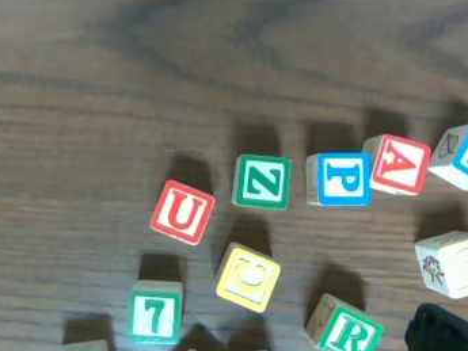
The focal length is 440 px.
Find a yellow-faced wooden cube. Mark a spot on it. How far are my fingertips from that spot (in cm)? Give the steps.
Where the fingertips would meet: at (185, 329), depth: about 9.5 cm
Yellow-faced wooden cube: at (248, 270), depth: about 25.4 cm
Forward = object depth - fingertip depth = 25.4 - 9.5 = 15.9 cm
Right of the fingertips: about 3.5 cm
Down from the fingertips: about 2.2 cm
Distance = sqrt(forward^2 + right^2 + down^2) = sqrt(15.9^2 + 3.5^2 + 2.2^2) = 16.4 cm
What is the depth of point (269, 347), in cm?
28.2
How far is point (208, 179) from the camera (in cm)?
28.7
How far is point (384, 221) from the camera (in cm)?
28.3
